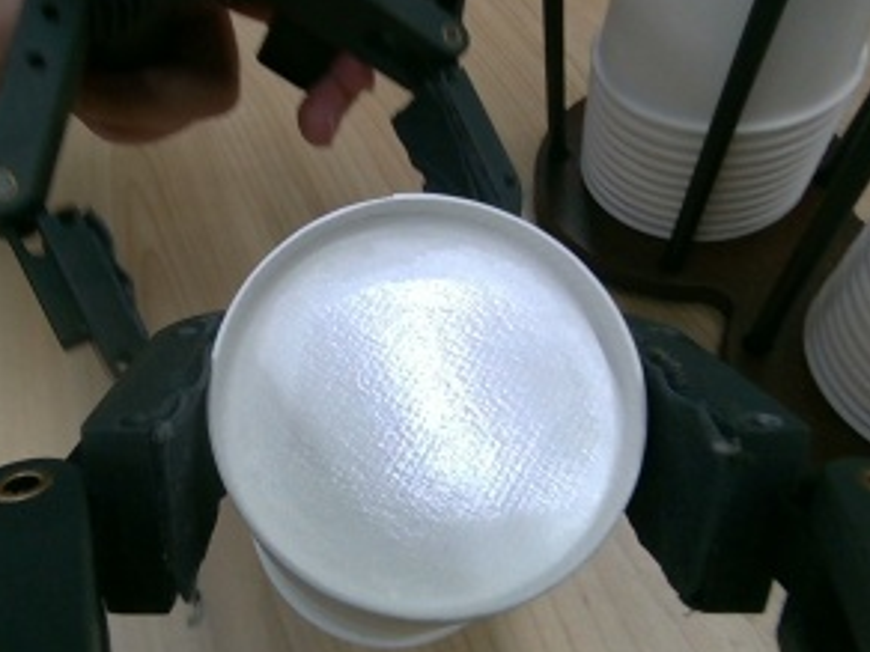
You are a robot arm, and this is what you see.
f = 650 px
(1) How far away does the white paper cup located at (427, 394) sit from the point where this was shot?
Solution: 7.3 centimeters
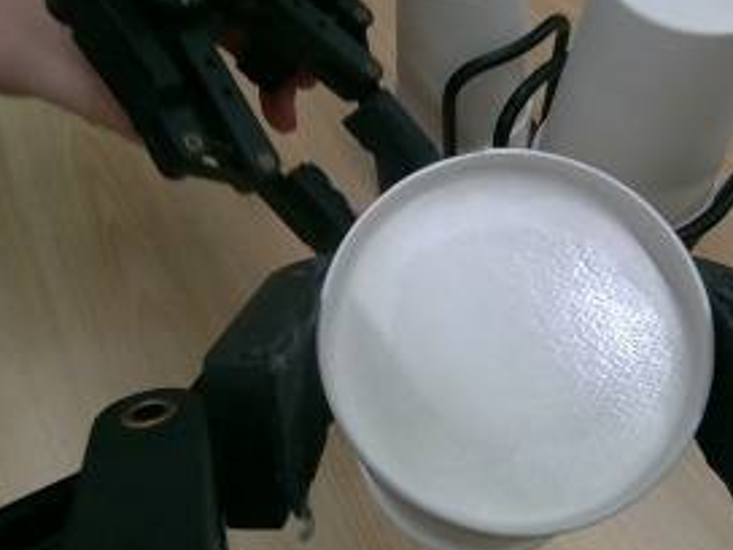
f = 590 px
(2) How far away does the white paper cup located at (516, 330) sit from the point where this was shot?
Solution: 7.9 centimeters
